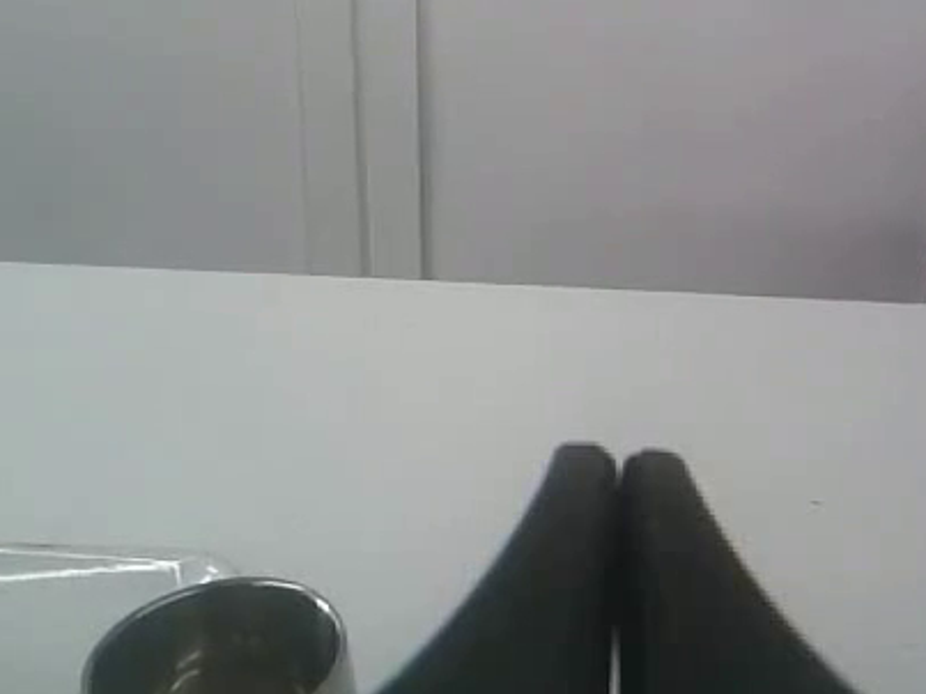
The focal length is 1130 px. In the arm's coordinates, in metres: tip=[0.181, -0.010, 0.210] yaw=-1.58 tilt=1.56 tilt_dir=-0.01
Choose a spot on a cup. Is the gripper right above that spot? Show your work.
Cup: pixel (212, 692)
Going straight down, the gripper lands: below the image
Offset right in the image ≈ -0.120 m
Offset up in the image ≈ 0.164 m
Image right, in the arm's axes = (cos(yaw), sin(yaw)) = (cos(-1.58), sin(-1.58)) = (-0.009, -1.000)
Image up, in the arm's axes = (-sin(yaw), cos(yaw)) = (1.000, -0.009)
Move = offset right × image right + offset up × image up = -0.120 × (-0.009, -1.000) + 0.164 × (1.000, -0.009) = (0.165, 0.119) m
Target = tip + move = (0.181, -0.010) + (0.165, 0.119) = (0.346, 0.109) m
Distance to move = √(0.165² + 0.119²) = 0.203 m
Lined up (within 0.02 m)? 0.203 ≥ 0.02, so no
